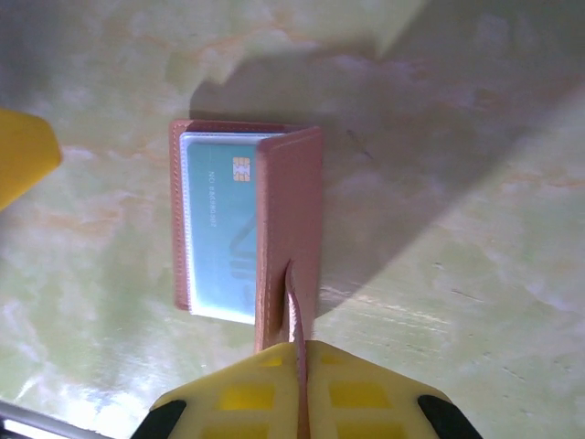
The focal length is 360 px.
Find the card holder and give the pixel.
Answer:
(290, 202)

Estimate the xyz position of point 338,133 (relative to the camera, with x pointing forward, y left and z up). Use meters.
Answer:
(0.168, -0.021, 0.041)

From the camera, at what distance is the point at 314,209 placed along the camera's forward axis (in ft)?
0.54

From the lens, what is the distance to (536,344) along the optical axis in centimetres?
17.4

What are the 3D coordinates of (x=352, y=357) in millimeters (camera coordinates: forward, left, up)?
(80, -13, -31)

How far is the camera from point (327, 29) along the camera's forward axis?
15.9cm

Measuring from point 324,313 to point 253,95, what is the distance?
117 millimetres

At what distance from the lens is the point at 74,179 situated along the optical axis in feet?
0.66

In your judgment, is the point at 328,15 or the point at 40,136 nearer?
the point at 40,136

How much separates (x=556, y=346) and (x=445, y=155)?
109 mm

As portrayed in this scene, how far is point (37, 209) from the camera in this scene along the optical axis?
0.690 feet

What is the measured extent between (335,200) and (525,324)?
0.365 ft

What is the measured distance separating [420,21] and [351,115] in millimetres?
48

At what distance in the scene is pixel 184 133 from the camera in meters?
0.17

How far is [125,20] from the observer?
0.572 feet

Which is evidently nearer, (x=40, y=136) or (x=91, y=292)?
(x=40, y=136)

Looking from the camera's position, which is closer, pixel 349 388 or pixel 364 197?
pixel 349 388

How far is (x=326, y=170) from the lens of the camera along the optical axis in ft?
0.57
